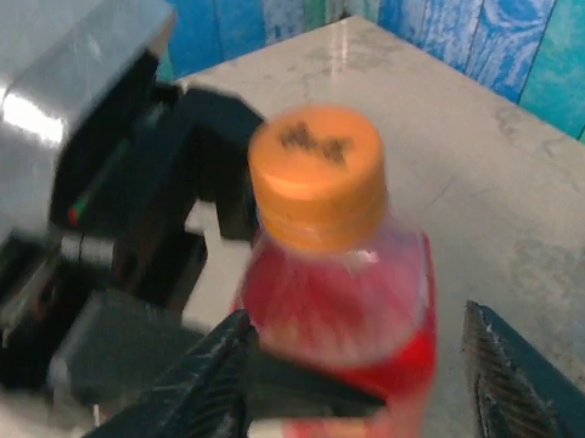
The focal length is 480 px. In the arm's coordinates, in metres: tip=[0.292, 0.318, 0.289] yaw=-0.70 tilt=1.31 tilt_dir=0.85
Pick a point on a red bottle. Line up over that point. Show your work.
Red bottle: pixel (337, 295)
Spot straight below the gripper: (352, 402)
Gap right in the image ≈ -0.004 m
Gap up in the image ≈ 0.016 m
Image right, in the arm's axes = (cos(yaw), sin(yaw)) = (cos(-0.70), sin(-0.70)) = (0.765, -0.644)
Image up, in the arm's axes = (-sin(yaw), cos(yaw)) = (0.644, 0.765)
Move = gap right × image right + gap up × image up = -0.004 × (0.765, -0.644) + 0.016 × (0.644, 0.765) = (0.007, 0.015) m
Goal = tip + move = (0.292, 0.318) + (0.007, 0.015) = (0.299, 0.333) m
Distance to move = √(0.007² + 0.015²) = 0.017 m
Already lined up (within 0.02 m)? 0.017 < 0.02, so yes
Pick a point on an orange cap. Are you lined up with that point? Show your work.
Orange cap: pixel (319, 155)
Spot straight below the gripper: (352, 402)
Gap right in the image ≈ -0.009 m
Gap up in the image ≈ 0.026 m
Image right, in the arm's axes = (cos(yaw), sin(yaw)) = (cos(-0.70), sin(-0.70)) = (0.765, -0.644)
Image up, in the arm's axes = (-sin(yaw), cos(yaw)) = (0.644, 0.765)
Move = gap right × image right + gap up × image up = -0.009 × (0.765, -0.644) + 0.026 × (0.644, 0.765) = (0.010, 0.026) m
Goal = tip + move = (0.292, 0.318) + (0.010, 0.026) = (0.302, 0.344) m
Distance to move = √(0.010² + 0.026²) = 0.028 m
Lined up (within 0.02 m)? 0.028 ≥ 0.02, so no
